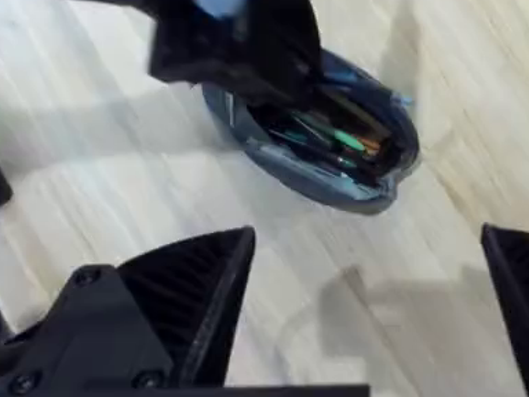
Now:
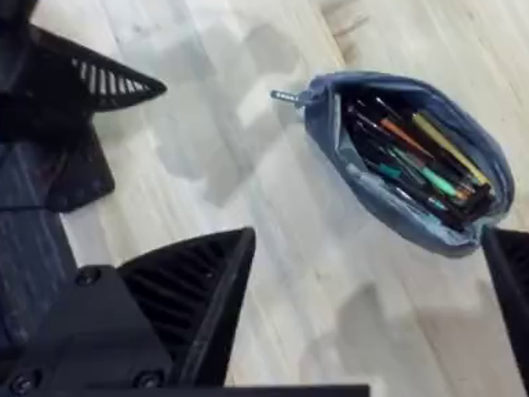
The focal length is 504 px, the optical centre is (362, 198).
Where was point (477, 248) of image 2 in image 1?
[392, 203]
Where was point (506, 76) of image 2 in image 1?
[400, 28]
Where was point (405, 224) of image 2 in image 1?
[312, 185]
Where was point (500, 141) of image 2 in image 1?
[402, 93]
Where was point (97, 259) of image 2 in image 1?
[5, 272]
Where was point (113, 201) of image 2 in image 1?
[13, 209]
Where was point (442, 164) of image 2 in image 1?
[347, 123]
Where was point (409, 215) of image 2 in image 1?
[314, 177]
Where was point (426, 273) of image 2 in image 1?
[348, 233]
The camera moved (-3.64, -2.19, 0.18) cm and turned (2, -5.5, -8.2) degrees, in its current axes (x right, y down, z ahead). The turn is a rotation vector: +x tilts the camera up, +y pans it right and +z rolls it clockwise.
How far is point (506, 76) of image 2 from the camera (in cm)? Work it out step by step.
In image 1: (400, 28)
Lens distortion: small
With the camera's turn undone = (400, 28) rotated by (-2, 5.5, 8.2) degrees = (471, 56)
Parallax in x = 471 - 506 = -35 px
Pixels from centre = 471 - 362 = 109 px
Depth = (focal length * move right - pixels from centre * move ahead) / parallax = (504 * (-3.64) - 109 * 0.18) / (-35) = (-1834.56 - 19.62) / (-35) = -1854.18 / (-35) = 53.0 cm
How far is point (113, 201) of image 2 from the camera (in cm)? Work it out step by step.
In image 1: (13, 209)
Lens distortion: small
With the camera's turn undone = (13, 209) rotated by (-2, 5.5, 8.2) degrees = (81, 182)
Parallax in x = 81 - 113 = -32 px
Pixels from centre = 81 - 362 = -281 px
Depth = (focal length * move right - pixels from centre * move ahead) / parallax = (504 * (-3.64) - (-281) * 0.18) / (-32) = (-1834.56 - (-50.58)) / (-32) = -1783.98 / (-32) = 55.7 cm
